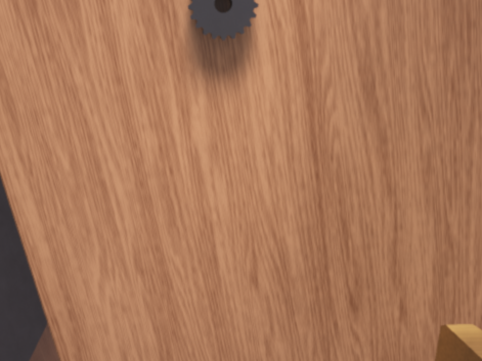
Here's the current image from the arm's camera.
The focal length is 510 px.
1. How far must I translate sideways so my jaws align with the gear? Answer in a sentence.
The TCP must translate sideways to align with the gear, by 0.021 m to the right.
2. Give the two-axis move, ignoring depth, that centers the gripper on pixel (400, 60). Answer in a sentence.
Pointing the fingers straight at pixel (400, 60) calls for a shift of 0.139 m to the right and 0.022 m up.
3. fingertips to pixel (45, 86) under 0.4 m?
Yes.
